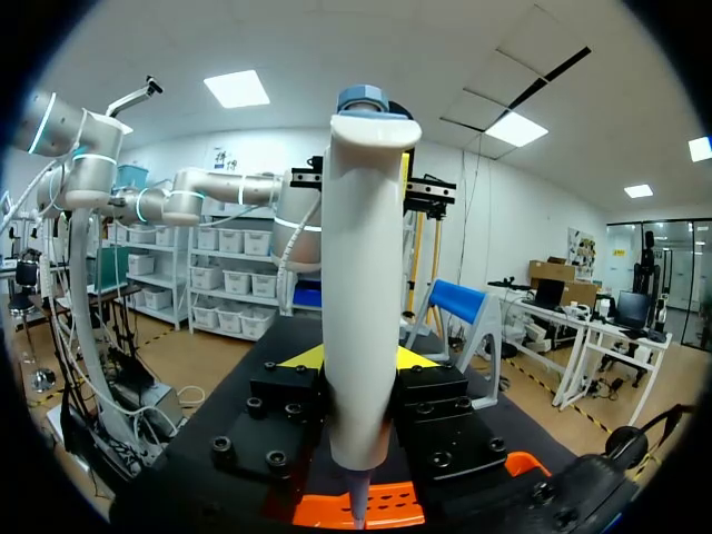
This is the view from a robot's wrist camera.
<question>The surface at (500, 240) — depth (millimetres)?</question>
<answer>Approx. 2884 mm</answer>
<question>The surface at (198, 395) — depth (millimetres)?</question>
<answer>Approx. 1155 mm</answer>
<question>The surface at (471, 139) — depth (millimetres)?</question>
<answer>Approx. 2467 mm</answer>
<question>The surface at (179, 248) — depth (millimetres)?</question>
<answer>Approx. 2141 mm</answer>
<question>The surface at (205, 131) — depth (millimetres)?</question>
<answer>Approx. 2456 mm</answer>
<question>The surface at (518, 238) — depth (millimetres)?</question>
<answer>Approx. 2906 mm</answer>
